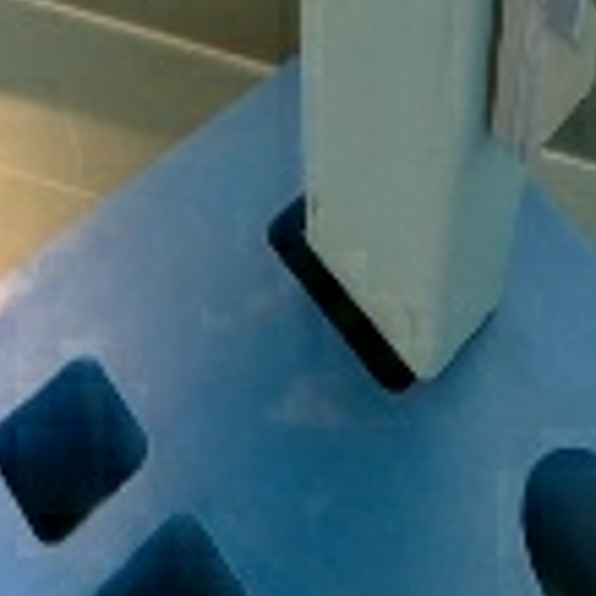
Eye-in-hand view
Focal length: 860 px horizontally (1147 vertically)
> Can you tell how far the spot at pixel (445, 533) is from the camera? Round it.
17 cm
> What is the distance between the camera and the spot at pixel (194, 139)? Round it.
21 cm
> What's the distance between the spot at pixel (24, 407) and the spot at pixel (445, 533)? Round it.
8 cm
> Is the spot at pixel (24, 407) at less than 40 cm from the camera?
yep
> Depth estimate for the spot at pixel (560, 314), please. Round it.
19 cm
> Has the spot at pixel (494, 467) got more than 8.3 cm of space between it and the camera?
yep
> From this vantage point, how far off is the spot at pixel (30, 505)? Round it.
19 cm
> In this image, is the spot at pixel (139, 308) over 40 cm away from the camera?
nope
